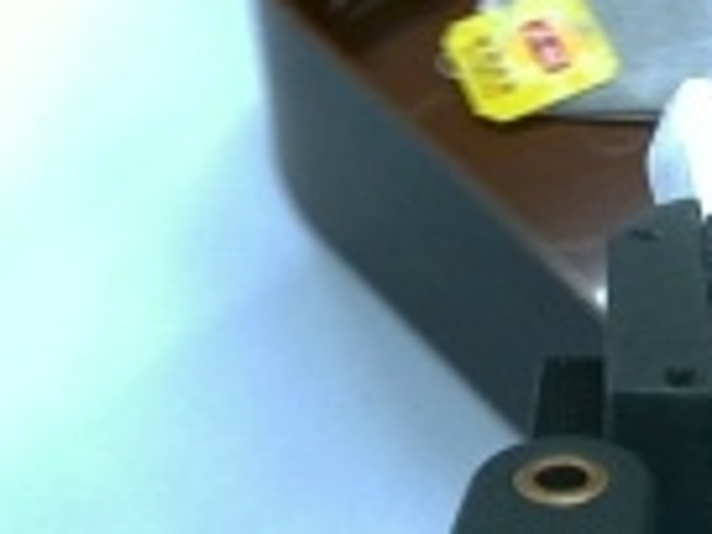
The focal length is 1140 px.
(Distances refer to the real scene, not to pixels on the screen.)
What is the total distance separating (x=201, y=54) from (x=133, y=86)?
16 millimetres

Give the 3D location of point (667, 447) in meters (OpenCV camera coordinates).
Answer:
(0.020, 0.012, 0.073)

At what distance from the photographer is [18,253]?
0.234 meters

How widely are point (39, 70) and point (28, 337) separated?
62mm

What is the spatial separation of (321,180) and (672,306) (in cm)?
13.5

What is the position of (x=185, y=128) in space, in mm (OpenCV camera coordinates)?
(-33, -28, 248)

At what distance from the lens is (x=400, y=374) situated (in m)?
0.219

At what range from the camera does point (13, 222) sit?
237mm

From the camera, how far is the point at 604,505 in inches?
2.60

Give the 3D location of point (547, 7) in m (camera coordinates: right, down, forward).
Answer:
(0.042, -0.057, 0.248)

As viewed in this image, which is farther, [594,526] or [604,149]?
[604,149]

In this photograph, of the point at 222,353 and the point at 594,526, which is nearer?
the point at 594,526

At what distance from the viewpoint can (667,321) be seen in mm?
81

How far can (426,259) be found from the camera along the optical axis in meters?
0.194

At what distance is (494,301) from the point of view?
180 millimetres

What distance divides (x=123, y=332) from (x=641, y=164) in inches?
4.20

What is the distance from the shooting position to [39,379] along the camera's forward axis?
22.1 centimetres

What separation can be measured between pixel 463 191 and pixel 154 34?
0.383 ft

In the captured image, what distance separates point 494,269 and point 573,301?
0.019 meters

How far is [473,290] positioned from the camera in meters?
0.185
